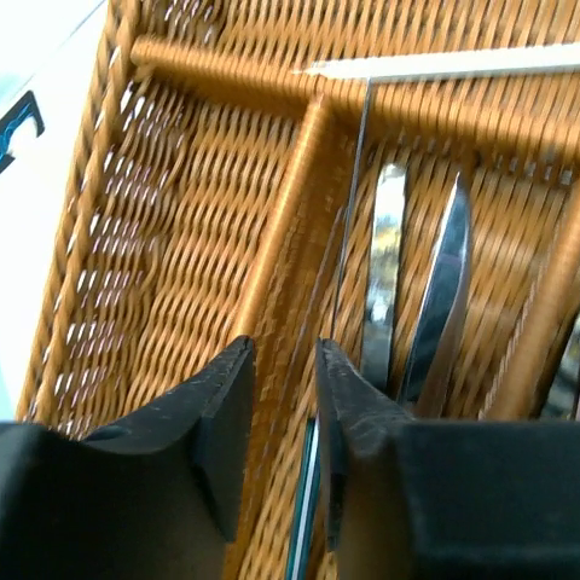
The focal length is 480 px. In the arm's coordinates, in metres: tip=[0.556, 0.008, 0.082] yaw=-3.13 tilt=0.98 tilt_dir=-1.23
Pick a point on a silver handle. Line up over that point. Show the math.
Silver handle: pixel (381, 279)
Spot straight below the gripper: (284, 347)
Error right in the picture ~ 0.015 m
Error up in the picture ~ 0.023 m
Picture right, in the arm's axes = (cos(yaw), sin(yaw)) = (cos(-3.13), sin(-3.13)) = (-1.000, -0.012)
Picture up, in the arm's axes = (-sin(yaw), cos(yaw)) = (0.012, -1.000)
Move = error right * picture right + error up * picture up = 0.015 * (-1.000, -0.012) + 0.023 * (0.012, -1.000) = (-0.015, -0.023) m
New position = tip + move = (0.556, 0.008) + (-0.015, -0.023) = (0.541, -0.015) m
Length of the move = sqrt((-0.015)**2 + (-0.023)**2) = 0.027 m
Lined up to begin with (within 0.02 m)? 0.027 >= 0.02, so no
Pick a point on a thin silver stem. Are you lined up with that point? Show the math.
Thin silver stem: pixel (348, 218)
Spot straight below the gripper: (284, 347)
Error right in the picture ~ 0.002 m
Error up in the picture ~ 0.049 m
Picture right, in the arm's axes = (cos(yaw), sin(yaw)) = (cos(-3.13), sin(-3.13)) = (-1.000, -0.012)
Picture up, in the arm's axes = (-sin(yaw), cos(yaw)) = (0.012, -1.000)
Move = error right * picture right + error up * picture up = 0.002 * (-1.000, -0.012) + 0.049 * (0.012, -1.000) = (-0.001, -0.049) m
New position = tip + move = (0.556, 0.008) + (-0.001, -0.049) = (0.555, -0.041) m
Length of the move = sqrt((-0.001)**2 + (-0.049)**2) = 0.049 m
Lined up (within 0.02 m)? 0.049 >= 0.02, so no
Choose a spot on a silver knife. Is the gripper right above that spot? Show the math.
Silver knife: pixel (438, 290)
Spot straight below the gripper: (284, 347)
Error right in the picture ~ 0.037 m
Error up in the picture ~ 0.019 m
Picture right, in the arm's axes = (cos(yaw), sin(yaw)) = (cos(-3.13), sin(-3.13)) = (-1.000, -0.012)
Picture up, in the arm's axes = (-sin(yaw), cos(yaw)) = (0.012, -1.000)
Move = error right * picture right + error up * picture up = 0.037 * (-1.000, -0.012) + 0.019 * (0.012, -1.000) = (-0.037, -0.019) m
New position = tip + move = (0.556, 0.008) + (-0.037, -0.019) = (0.519, -0.011) m
Length of the move = sqrt((-0.037)**2 + (-0.019)**2) = 0.042 m
Lined up (within 0.02 m)? 0.042 >= 0.02, so no
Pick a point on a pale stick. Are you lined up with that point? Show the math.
Pale stick: pixel (505, 58)
Spot straight below the gripper: (284, 347)
Error right in the picture ~ 0.062 m
Error up in the picture ~ 0.101 m
Picture right, in the arm's axes = (cos(yaw), sin(yaw)) = (cos(-3.13), sin(-3.13)) = (-1.000, -0.012)
Picture up, in the arm's axes = (-sin(yaw), cos(yaw)) = (0.012, -1.000)
Move = error right * picture right + error up * picture up = 0.062 * (-1.000, -0.012) + 0.101 * (0.012, -1.000) = (-0.061, -0.102) m
New position = tip + move = (0.556, 0.008) + (-0.061, -0.102) = (0.495, -0.094) m
Length of the move = sqrt((-0.061)**2 + (-0.102)**2) = 0.119 m
Lined up (within 0.02 m)? 0.119 >= 0.02, so no
